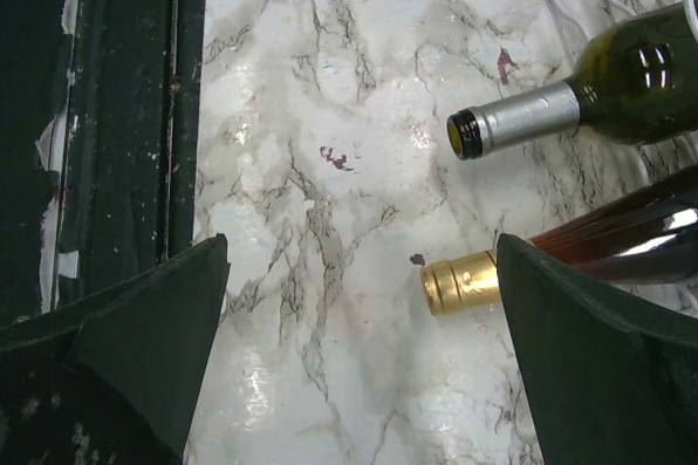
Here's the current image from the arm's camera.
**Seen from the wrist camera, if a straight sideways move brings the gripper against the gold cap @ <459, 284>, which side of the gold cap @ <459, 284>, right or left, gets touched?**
Left.

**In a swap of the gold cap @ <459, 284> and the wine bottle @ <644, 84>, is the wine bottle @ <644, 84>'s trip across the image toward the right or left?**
Left.

